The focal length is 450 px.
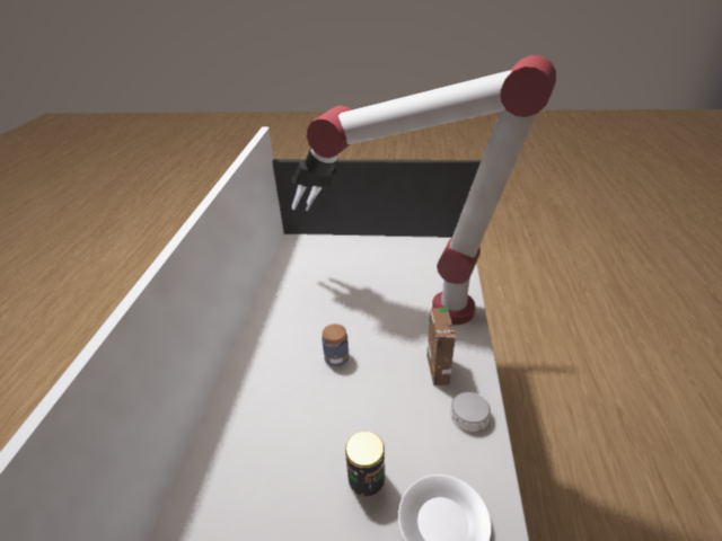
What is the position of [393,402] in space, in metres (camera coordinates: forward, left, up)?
(1.037, -0.075, -0.308)

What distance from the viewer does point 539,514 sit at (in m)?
1.487

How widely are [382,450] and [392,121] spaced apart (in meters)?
0.670

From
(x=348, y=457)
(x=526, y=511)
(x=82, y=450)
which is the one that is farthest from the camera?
(x=526, y=511)

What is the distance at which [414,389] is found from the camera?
3.497 ft

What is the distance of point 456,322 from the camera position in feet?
4.025

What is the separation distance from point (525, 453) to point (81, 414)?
151.7 cm

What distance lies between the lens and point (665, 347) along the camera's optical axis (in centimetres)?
205.7

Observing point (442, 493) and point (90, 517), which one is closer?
point (90, 517)

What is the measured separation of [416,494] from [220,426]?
45.5cm

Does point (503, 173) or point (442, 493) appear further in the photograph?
point (503, 173)

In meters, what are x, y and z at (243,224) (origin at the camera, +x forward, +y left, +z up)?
(1.242, 0.328, 0.127)

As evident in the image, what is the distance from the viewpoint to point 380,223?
5.215 ft

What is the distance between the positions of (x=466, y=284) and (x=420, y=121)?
0.456 m

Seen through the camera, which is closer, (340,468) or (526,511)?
(340,468)

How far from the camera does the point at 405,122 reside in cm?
95.7

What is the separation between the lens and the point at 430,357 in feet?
3.577

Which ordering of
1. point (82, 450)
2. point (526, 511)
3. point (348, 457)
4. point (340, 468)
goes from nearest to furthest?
point (82, 450)
point (348, 457)
point (340, 468)
point (526, 511)

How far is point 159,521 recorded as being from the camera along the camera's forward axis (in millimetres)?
841

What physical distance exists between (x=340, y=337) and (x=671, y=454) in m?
1.413

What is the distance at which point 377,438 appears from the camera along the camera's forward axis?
84.1 cm

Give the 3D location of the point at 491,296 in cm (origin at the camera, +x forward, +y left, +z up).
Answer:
(238.9, -69.7, -14.2)

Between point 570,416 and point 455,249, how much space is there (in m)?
1.095
